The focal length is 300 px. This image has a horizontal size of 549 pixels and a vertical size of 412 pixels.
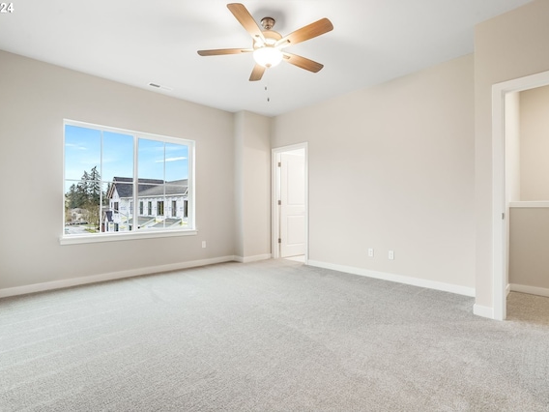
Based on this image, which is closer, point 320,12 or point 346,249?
point 320,12

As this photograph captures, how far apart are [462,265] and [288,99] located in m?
3.48

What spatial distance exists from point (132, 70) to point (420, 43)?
3493 mm

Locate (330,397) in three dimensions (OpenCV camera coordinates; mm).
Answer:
(311, 1062, 1641)

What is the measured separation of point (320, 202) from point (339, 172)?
620mm

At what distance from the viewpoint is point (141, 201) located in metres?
4.72

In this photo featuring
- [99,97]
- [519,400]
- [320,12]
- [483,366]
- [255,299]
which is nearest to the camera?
[519,400]

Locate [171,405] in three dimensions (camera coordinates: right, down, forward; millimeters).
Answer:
(-549, 1068, 1594)

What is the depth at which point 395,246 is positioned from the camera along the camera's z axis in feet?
13.4

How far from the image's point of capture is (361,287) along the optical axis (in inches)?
150

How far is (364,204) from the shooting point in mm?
4438

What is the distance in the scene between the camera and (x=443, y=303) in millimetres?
3168

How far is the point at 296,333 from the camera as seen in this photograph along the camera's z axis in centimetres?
246

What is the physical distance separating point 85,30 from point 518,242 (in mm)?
5464

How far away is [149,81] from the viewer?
4258 mm

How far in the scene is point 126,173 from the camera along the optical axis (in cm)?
456

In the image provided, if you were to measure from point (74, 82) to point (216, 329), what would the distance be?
12.1 feet

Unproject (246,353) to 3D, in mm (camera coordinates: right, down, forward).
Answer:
(-197, 1064, 2140)

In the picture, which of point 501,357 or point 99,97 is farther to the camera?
point 99,97

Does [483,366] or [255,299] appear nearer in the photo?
[483,366]

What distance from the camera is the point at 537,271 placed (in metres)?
3.49

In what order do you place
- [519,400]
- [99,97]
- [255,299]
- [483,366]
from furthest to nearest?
[99,97], [255,299], [483,366], [519,400]

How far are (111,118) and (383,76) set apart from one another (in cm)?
386
